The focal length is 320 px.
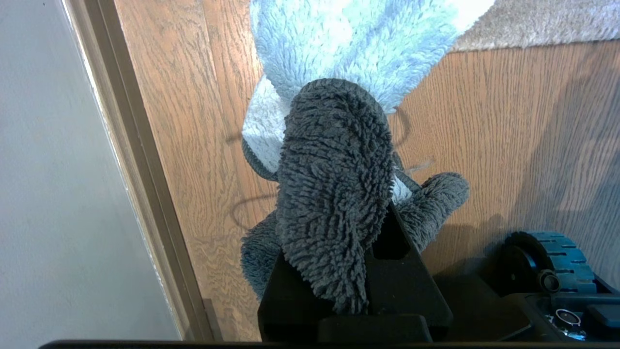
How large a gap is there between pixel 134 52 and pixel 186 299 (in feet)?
1.34

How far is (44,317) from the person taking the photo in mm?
313

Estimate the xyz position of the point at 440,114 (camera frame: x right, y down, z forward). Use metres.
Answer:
(0.191, -0.098, 0.462)

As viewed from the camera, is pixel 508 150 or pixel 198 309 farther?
pixel 198 309

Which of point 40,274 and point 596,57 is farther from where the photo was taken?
point 596,57

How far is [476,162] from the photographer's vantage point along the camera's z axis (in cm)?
49.1

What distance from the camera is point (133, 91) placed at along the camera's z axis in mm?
442

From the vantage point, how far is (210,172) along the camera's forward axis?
1.674ft

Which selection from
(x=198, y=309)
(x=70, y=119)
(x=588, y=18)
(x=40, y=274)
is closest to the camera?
(x=40, y=274)

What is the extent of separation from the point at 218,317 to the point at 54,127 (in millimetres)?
457

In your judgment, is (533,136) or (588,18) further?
(533,136)

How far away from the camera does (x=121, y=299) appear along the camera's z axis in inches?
16.74

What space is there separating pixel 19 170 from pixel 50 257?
9.2 cm

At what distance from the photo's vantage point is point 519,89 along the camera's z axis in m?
0.44

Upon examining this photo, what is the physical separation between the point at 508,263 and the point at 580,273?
98mm

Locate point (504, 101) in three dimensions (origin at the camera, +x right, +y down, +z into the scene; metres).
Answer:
(0.279, -0.115, 0.451)

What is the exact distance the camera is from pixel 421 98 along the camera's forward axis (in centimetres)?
45.4

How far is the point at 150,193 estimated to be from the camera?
474mm

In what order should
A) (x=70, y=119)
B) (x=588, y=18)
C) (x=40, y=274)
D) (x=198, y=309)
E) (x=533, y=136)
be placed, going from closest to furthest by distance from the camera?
(x=40, y=274) → (x=70, y=119) → (x=588, y=18) → (x=533, y=136) → (x=198, y=309)

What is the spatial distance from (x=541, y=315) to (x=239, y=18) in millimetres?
510

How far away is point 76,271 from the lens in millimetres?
352

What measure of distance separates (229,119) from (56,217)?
9.54 inches

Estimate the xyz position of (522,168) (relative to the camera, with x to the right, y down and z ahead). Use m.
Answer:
(0.333, -0.020, 0.492)
